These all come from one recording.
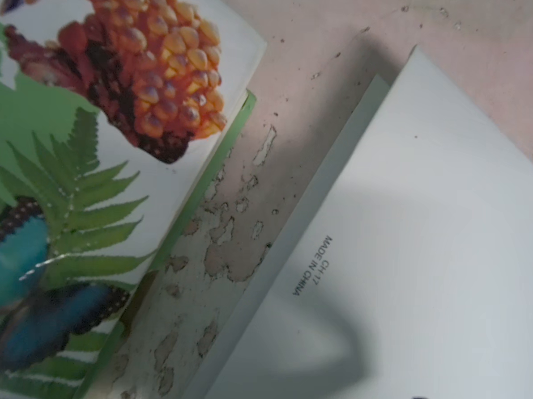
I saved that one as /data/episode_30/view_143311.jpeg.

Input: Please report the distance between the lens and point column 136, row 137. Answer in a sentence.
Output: Point column 136, row 137 is at a depth of 9.1 centimetres.
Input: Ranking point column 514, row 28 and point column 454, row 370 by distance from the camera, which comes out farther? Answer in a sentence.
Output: Of point column 514, row 28 and point column 454, row 370, the one sitting further away is point column 514, row 28.
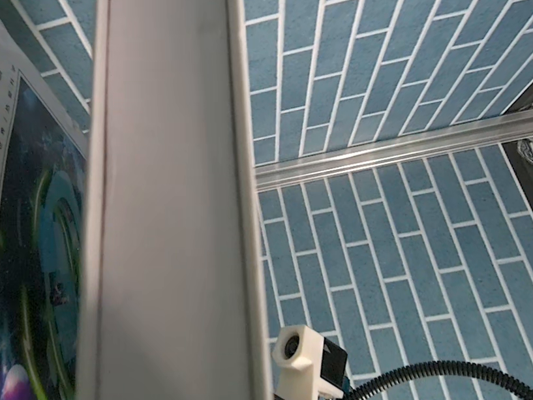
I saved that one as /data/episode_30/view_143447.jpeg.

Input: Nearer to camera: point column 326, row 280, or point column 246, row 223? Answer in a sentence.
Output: Looking at point column 326, row 280 and point column 246, row 223, the camera sits closer to point column 246, row 223.
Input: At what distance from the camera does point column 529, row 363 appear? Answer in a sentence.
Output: From the lens, point column 529, row 363 is about 71.1 centimetres away.
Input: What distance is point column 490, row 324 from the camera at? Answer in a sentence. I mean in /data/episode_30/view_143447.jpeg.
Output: The camera is separated from point column 490, row 324 by 73.0 centimetres.
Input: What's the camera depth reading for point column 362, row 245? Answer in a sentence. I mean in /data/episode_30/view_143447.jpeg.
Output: From the lens, point column 362, row 245 is about 77.2 centimetres away.
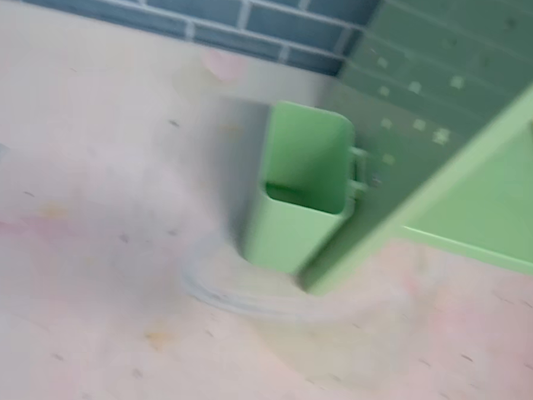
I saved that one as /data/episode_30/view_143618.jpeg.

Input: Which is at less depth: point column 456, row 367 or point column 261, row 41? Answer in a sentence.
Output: Between point column 456, row 367 and point column 261, row 41, the one closer to the camera is point column 456, row 367.
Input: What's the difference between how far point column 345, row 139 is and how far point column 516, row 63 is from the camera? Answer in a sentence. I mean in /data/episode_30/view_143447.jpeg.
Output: Point column 345, row 139 is more remote from the camera than point column 516, row 63 by 10.8 centimetres.
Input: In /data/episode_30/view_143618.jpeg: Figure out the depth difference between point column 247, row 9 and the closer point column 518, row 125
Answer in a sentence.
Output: Along the optical axis, point column 247, row 9 is offset behind point column 518, row 125 by 29.8 centimetres.
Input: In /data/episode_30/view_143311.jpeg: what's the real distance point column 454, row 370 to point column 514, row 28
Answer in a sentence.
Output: In the real scene, point column 454, row 370 and point column 514, row 28 are separated by 15.7 centimetres, point to point.
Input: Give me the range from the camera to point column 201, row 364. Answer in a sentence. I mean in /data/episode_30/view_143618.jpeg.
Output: The range from the camera to point column 201, row 364 is 30.0 centimetres.
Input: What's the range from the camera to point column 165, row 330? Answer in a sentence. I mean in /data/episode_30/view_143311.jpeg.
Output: The range from the camera to point column 165, row 330 is 11.0 centimetres.
